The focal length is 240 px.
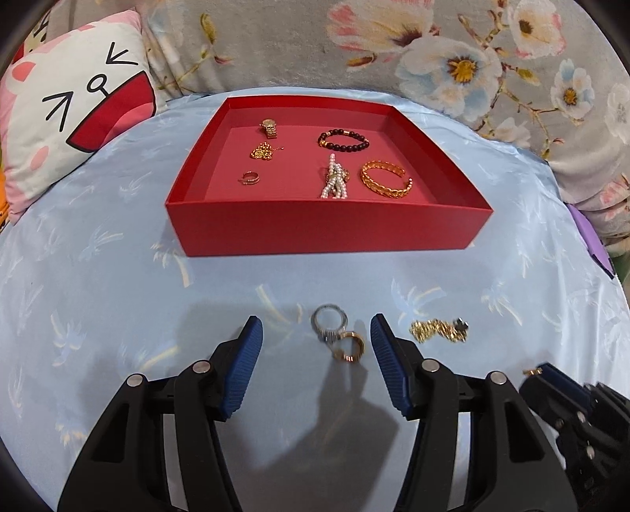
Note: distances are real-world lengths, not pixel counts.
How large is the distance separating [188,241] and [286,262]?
0.068 meters

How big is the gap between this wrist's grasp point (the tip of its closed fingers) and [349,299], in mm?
31

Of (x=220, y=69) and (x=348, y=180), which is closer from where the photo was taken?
(x=348, y=180)

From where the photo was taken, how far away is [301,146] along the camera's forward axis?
10.78 inches

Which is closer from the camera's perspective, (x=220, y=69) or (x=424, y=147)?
(x=424, y=147)

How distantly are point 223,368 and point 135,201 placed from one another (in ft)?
0.677

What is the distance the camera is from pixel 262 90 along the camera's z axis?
359 millimetres

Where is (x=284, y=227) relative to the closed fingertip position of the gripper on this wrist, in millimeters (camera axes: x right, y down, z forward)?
(-18, -52, 16)

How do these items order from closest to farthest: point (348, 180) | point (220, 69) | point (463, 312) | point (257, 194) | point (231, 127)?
point (463, 312)
point (257, 194)
point (348, 180)
point (231, 127)
point (220, 69)

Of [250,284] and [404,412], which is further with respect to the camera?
[250,284]

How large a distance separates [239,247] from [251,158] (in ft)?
0.451

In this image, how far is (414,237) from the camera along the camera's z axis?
0.171 m

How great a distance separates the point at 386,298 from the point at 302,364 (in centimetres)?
7.0

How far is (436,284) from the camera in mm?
166

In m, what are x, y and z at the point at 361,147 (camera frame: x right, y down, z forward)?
(0.058, -0.136, 0.279)

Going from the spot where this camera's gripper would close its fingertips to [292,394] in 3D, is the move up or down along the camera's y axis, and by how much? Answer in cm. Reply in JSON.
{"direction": "down", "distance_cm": 3.6}

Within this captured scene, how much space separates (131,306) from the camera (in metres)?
0.123

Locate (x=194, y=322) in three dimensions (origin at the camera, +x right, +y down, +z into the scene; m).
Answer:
(-0.071, 0.039, 0.126)

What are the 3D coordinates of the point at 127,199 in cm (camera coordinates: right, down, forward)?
(-19.2, -5.8, 18.9)

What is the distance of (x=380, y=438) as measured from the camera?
0.096 m

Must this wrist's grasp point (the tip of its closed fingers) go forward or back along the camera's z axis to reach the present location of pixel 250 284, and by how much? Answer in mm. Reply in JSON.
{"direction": "forward", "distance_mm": 18}

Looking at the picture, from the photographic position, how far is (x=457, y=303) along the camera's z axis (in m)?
0.157

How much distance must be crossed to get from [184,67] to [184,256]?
0.448 m

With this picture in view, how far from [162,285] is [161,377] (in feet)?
0.206

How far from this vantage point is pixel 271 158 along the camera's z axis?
0.247 meters

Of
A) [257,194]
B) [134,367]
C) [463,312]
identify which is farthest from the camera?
[257,194]

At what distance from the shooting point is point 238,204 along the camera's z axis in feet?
0.416
